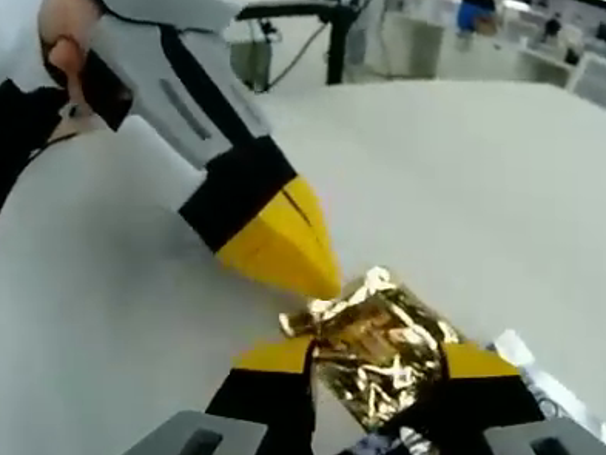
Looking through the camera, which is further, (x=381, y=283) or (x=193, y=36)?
(x=381, y=283)

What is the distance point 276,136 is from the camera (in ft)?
0.97

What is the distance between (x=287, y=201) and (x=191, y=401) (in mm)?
89

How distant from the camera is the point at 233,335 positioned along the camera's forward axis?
0.453 ft

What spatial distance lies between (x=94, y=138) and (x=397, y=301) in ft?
1.15

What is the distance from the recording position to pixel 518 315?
135 millimetres

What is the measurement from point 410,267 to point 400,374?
6.5 centimetres

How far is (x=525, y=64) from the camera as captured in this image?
167.1 centimetres

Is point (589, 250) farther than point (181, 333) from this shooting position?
Yes

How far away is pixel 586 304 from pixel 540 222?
0.261 ft

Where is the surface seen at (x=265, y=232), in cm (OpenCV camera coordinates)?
(-1.2, 0.2, 10.4)

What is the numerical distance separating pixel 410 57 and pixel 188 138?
11.096 feet

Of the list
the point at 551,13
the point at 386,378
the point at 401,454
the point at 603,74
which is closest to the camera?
the point at 401,454

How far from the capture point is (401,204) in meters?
0.21

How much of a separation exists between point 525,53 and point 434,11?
1.08m

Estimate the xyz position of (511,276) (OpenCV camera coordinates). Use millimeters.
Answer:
(115, 31, 156)

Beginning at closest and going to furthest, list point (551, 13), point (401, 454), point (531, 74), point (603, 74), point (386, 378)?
point (401, 454)
point (386, 378)
point (603, 74)
point (531, 74)
point (551, 13)

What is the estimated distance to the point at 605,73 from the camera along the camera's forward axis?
33.85 inches

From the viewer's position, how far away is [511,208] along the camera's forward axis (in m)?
0.21

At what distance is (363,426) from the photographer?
0.340 feet

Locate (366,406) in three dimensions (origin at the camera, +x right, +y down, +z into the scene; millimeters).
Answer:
(20, 69, 110)

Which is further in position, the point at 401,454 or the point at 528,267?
the point at 528,267

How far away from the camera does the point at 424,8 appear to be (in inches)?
95.08
